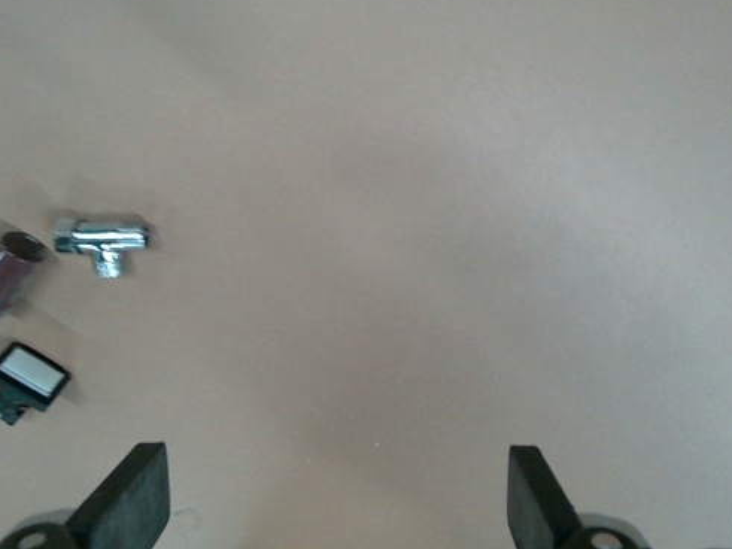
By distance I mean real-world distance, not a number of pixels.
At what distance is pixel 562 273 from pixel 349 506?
0.278m

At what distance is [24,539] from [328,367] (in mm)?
354

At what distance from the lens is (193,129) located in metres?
0.377

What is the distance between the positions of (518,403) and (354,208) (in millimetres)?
217

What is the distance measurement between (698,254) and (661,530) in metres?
0.288

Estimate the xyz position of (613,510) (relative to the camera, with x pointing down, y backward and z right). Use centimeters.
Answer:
(21.9, -53.5, 23.0)

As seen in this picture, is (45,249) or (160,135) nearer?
(160,135)

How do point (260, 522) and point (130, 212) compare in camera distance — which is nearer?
point (130, 212)

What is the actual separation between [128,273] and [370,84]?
0.714 ft

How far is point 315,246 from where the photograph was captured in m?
0.415

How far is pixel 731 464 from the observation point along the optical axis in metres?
0.518

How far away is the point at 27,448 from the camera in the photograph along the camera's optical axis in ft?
1.574

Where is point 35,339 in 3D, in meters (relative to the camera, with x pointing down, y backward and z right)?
(0.049, -0.438, -0.250)

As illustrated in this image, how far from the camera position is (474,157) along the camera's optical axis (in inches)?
15.40

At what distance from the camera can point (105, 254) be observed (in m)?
0.392

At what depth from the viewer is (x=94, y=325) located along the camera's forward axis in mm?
435

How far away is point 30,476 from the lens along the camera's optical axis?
491 millimetres

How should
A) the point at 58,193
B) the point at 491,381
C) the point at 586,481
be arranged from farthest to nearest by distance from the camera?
the point at 586,481 → the point at 491,381 → the point at 58,193

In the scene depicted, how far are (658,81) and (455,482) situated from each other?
0.360 m

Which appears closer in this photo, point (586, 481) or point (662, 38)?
point (662, 38)

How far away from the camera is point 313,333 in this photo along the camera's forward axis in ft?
1.458

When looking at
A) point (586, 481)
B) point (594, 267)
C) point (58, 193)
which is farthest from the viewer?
point (586, 481)

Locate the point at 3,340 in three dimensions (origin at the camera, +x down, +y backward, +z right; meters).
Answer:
(0.050, -0.437, -0.273)
